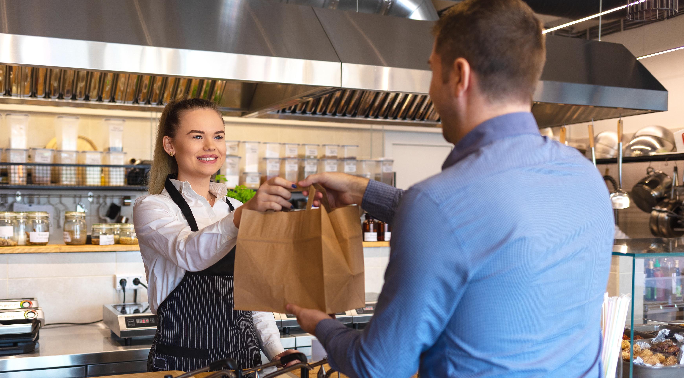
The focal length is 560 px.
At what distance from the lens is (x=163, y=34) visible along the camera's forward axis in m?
2.01

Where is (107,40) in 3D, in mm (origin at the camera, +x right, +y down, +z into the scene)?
(-793, -500, 1900)

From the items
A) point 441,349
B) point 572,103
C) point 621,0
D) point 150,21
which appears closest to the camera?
point 441,349

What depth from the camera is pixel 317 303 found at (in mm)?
1008

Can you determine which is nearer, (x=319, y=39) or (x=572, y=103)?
(x=319, y=39)

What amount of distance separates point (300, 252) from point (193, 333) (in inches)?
25.8

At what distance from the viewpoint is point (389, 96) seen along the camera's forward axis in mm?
3297

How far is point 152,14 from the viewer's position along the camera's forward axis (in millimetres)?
2058

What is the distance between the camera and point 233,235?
1.21m

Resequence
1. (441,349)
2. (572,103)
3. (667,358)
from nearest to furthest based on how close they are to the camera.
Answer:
(441,349), (667,358), (572,103)

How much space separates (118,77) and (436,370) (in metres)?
2.45

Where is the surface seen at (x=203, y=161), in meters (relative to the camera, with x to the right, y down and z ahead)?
(-0.40, -0.08, 1.62)

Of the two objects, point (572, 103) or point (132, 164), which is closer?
point (572, 103)

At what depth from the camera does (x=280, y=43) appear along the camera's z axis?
2.21 m

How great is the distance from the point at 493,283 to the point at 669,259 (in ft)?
3.88

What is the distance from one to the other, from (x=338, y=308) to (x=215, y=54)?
52.4 inches

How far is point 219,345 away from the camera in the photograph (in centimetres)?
155

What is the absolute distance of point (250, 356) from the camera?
5.27ft

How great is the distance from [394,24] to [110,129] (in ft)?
8.19

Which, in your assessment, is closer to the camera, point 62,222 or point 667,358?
point 667,358

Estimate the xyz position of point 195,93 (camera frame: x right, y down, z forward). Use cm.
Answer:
(-79, -52, 304)

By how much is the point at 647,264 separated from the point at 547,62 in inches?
63.3

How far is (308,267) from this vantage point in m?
1.03
